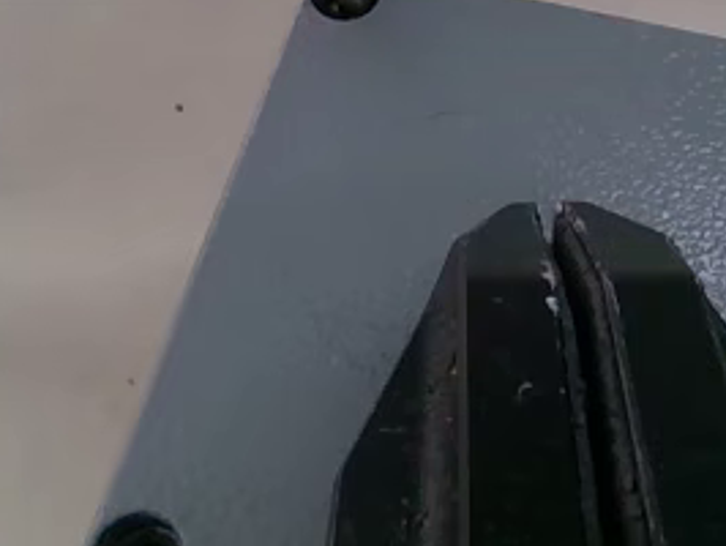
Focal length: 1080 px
I'd like the distance from the camera to the spot at pixel (678, 80). Give it in m.
Answer:
Roughly 0.111 meters
From where this photo was taken, how far away is the spot at pixel (680, 178)? Give it in m.
Answer:
Roughly 0.105 meters
What depth does the camera see the spot at pixel (667, 268) at? Give it in m.
Answer:
Roughly 0.086 meters
How much distance lies between the spot at pixel (530, 263) and the spot at pixel (574, 282), point to point? Give it in m.
Answer:
Roughly 0.004 meters
How far is the spot at pixel (530, 263) from where the picture was taken? Give it in m.
Answer:
Roughly 0.089 meters
How far does the spot at pixel (574, 282) lie from the point of view of this shot? Give it in m.
Answer:
Roughly 0.090 meters
distance from camera to the spot at pixel (214, 511)? Give it in m.
Answer:
Roughly 0.097 meters
